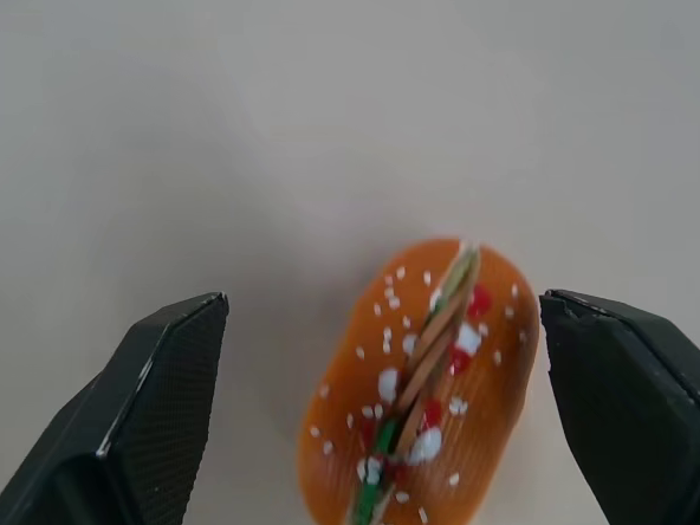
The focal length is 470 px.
how much farther the point at x=408, y=367 is than the point at x=675, y=363 - 3.5 cm.
viewer distance to the point at x=473, y=347 - 9.8 cm.
camera range to the point at x=380, y=432 - 9.7 cm.
